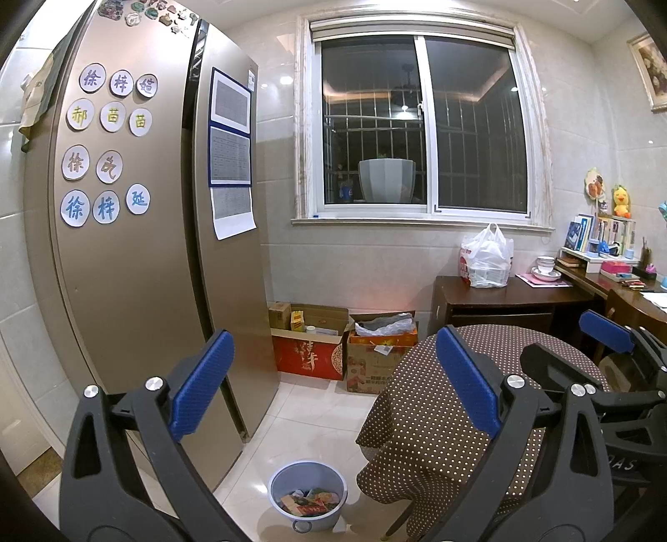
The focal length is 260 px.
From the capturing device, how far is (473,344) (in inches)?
22.92

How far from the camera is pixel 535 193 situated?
1.182m

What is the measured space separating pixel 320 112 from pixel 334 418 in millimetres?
1770

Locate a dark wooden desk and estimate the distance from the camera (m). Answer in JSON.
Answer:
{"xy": [509, 300], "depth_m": 0.956}

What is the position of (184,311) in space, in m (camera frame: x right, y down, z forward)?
(-0.448, 0.162, 0.652)

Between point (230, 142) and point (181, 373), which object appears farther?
point (230, 142)

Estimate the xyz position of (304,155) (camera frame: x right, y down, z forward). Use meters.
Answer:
(-0.181, -0.585, 1.395)

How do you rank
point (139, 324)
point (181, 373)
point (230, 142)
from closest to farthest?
point (181, 373), point (139, 324), point (230, 142)

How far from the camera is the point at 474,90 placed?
1178 mm

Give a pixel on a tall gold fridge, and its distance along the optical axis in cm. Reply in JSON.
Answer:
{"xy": [138, 259], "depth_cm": 48.7}

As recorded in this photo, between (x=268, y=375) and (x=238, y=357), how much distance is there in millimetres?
344

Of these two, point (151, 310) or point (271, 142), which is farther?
point (271, 142)

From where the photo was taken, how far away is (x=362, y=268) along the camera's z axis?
147.4cm

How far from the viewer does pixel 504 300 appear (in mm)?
967

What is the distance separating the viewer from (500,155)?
1244 millimetres

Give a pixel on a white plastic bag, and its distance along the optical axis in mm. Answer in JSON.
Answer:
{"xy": [486, 259], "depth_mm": 1107}

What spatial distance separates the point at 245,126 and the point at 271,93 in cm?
63.6

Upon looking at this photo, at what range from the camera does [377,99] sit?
4.526ft

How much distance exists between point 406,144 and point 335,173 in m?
0.484

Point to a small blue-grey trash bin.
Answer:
[307, 496]

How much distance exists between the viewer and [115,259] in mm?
417
